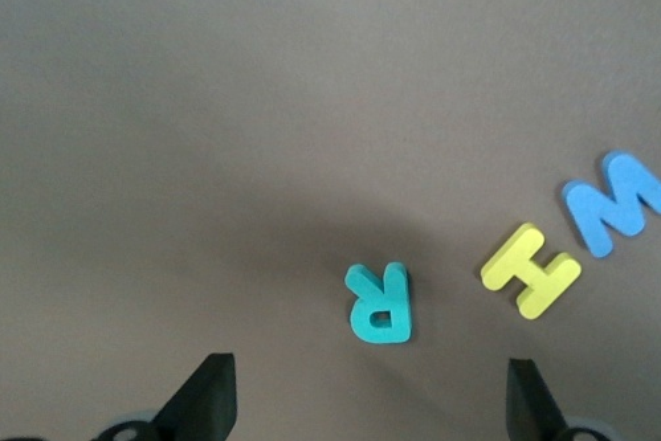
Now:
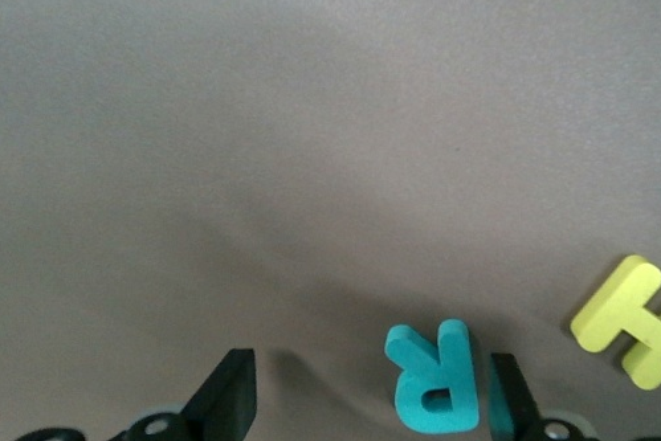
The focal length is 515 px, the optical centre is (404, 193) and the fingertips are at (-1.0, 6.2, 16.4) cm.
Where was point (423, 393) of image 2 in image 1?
[371, 314]
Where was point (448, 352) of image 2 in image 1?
[391, 285]
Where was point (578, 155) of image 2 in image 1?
[491, 147]
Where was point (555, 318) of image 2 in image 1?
[469, 265]
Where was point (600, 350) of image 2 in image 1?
[498, 289]
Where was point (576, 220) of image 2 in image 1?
[488, 195]
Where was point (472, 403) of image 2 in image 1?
[405, 322]
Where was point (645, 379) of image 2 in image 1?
[529, 311]
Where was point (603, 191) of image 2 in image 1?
[508, 175]
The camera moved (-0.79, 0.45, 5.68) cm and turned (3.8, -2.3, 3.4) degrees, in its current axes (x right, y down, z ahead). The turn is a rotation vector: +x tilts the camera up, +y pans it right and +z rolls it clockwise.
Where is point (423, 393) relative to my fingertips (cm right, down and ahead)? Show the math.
In image 1: (371, 314)
Lens distortion: small
With the camera's turn undone = (371, 314) rotated by (-3.8, 2.3, -3.4) degrees = (400, 352)
Disparity in y = 352 - 393 = -41 px
Pixels from centre = 352 - 193 = 159 px
Depth = (focal length × move down - pixels from centre × move ahead) / disparity = (515 × 0.45 - 159 × 5.68) / (-41) = (231.75 - 903.12) / (-41) = -671.37 / (-41) = 16.4 cm
Right of the camera = (x - centre x) × depth / focal length = (423 - 404) × 16.4 / 515 = 0.6 cm
Down from the camera = (y - centre y) × depth / focal length = (393 - 193) × 16.4 / 515 = 6.4 cm
Offset = (right, down, depth) - fingertips = (0.6, 6.4, 16.4) - (-1.0, 6.2, 16.4) = (1.6, 0.2, 0.0) cm
Is that point where the fingertips would close? yes
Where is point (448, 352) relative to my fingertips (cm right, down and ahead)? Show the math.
In image 1: (391, 285)
Lens distortion: small
With the camera's turn undone = (391, 285) rotated by (-3.8, 2.3, -3.4) degrees = (418, 321)
Disparity in y = 321 - 352 = -31 px
Pixels from centre = 321 - 193 = 128 px
Depth = (focal length × move down - pixels from centre × move ahead) / disparity = (515 × 0.45 - 128 × 5.68) / (-31) = (231.75 - 727.04) / (-31) = -495.29 / (-31) = 16.0 cm
Right of the camera = (x - centre x) × depth / focal length = (448 - 404) × 16.0 / 515 = 1.4 cm
Down from the camera = (y - centre y) × depth / focal length = (352 - 193) × 16.0 / 515 = 4.9 cm
Offset = (right, down, depth) - fingertips = (1.4, 4.9, 16.0) - (-1.0, 6.2, 16.4) = (2.4, -1.3, -0.4) cm
Is that point where the fingertips would close? maybe
